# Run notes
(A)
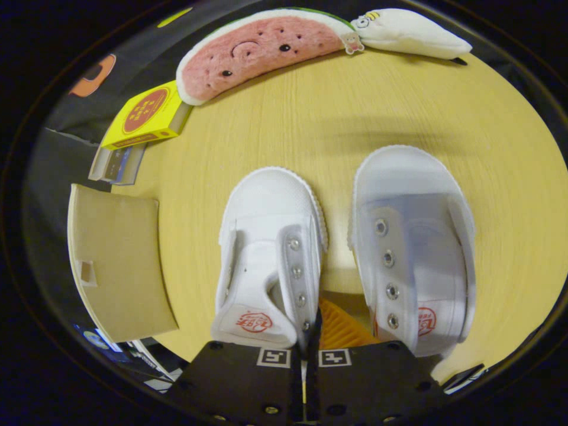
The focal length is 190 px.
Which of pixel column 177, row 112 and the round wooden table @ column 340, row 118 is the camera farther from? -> pixel column 177, row 112
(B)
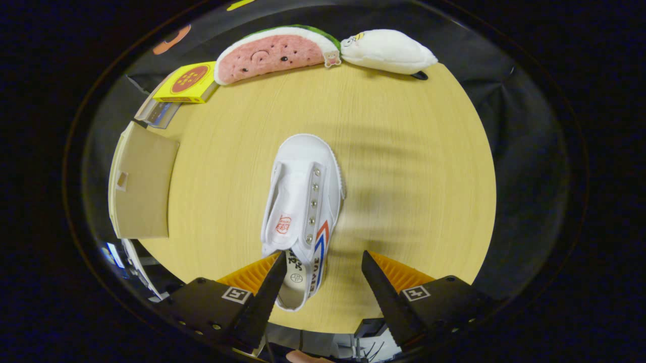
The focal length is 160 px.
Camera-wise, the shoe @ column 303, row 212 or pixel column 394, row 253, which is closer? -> shoe @ column 303, row 212
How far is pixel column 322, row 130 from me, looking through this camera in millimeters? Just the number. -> 239
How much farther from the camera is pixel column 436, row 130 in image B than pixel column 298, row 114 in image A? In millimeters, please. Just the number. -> 34
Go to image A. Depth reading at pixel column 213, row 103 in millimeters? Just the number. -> 269
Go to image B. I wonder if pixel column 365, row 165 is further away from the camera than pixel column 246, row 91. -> No
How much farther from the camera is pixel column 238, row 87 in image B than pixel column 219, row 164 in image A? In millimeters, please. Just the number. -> 56
